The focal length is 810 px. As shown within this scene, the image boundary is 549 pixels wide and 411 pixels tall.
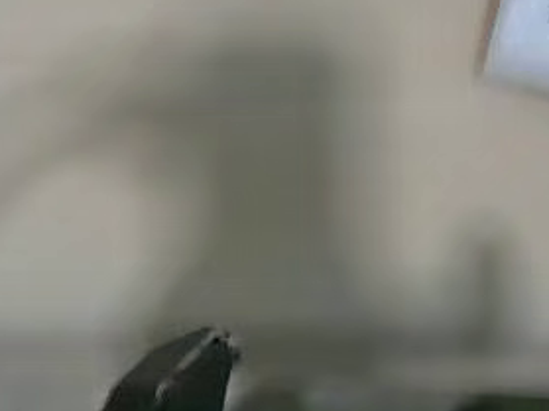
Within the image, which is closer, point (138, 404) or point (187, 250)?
point (138, 404)

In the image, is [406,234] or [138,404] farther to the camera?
[406,234]

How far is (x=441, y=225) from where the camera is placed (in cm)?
22.3

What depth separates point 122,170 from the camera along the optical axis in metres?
0.221

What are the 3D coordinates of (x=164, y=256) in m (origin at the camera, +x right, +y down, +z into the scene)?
(-0.029, 0.014, 0.222)

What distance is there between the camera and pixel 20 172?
0.720 feet

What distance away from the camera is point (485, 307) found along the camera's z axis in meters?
0.227

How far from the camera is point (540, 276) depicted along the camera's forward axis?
223 mm

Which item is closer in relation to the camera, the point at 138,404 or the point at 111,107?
the point at 138,404

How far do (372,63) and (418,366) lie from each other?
90 millimetres

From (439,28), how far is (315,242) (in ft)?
0.230

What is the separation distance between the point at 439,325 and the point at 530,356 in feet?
0.103

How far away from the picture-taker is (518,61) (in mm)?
207

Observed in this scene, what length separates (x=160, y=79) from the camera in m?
0.224

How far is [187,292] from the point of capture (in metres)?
0.224

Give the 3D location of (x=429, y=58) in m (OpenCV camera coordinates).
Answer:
(0.044, -0.042, 0.224)

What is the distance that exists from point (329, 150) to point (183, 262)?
50 mm

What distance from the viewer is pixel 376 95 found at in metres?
0.224

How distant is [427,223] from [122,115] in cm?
8.7

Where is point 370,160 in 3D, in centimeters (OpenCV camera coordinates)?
(2.7, -1.3, 22.3)
